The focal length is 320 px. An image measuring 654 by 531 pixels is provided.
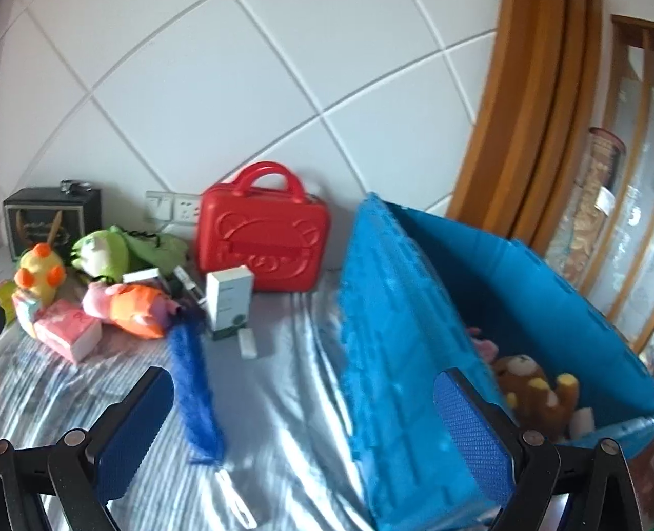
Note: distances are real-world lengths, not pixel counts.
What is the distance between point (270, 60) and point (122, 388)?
742 mm

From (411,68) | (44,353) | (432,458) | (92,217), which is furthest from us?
(411,68)

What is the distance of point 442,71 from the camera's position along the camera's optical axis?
2.382 feet

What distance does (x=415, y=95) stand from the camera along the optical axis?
0.75 metres

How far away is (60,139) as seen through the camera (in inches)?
21.24

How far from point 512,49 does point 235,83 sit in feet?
2.49

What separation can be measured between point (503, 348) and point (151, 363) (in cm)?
70.1

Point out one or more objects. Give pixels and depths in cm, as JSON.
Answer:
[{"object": "green plush", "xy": [103, 253], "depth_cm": 48.1}, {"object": "white box", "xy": [229, 299], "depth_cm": 53.6}, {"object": "small white stick", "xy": [239, 502], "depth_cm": 30.5}, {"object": "yellow plush", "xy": [39, 271], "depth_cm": 44.5}, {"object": "blue fluffy brush", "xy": [195, 389], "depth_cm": 41.8}, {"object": "black box", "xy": [49, 220], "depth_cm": 52.8}]

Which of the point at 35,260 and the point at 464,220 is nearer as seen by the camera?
the point at 35,260

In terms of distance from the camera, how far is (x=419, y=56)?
27.29 inches

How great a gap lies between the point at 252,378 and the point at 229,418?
3.72 inches

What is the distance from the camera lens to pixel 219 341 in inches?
22.18

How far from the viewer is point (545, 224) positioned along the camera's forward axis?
91.3 centimetres

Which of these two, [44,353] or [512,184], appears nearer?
[44,353]

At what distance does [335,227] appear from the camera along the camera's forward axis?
2.915 ft

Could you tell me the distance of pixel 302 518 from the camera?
1.011ft

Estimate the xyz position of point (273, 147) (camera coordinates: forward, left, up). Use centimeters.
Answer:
(73.3, 12.9, 29.2)

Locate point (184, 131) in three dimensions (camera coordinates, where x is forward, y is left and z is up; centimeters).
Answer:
(65.1, 33.2, 32.4)
